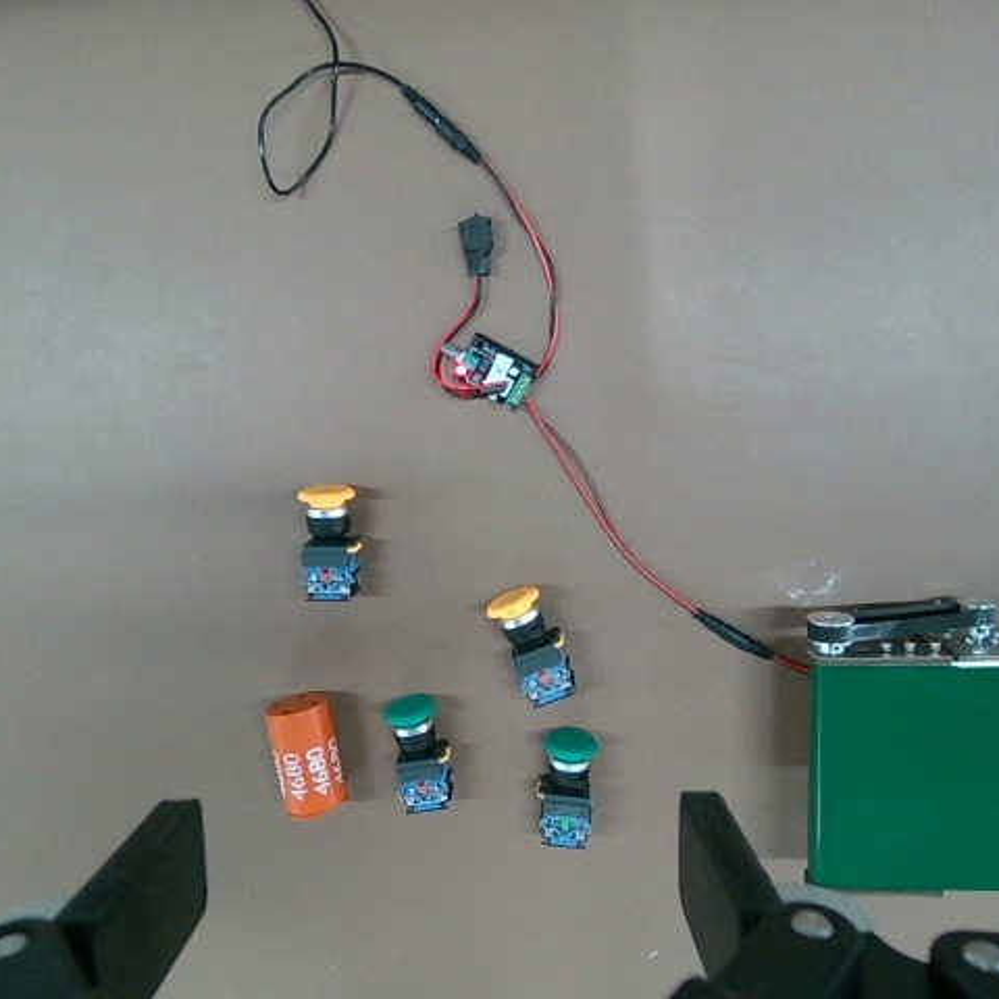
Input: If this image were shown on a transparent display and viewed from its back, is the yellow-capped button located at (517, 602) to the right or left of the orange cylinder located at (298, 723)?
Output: left
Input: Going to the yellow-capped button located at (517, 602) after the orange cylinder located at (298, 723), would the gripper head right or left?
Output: right
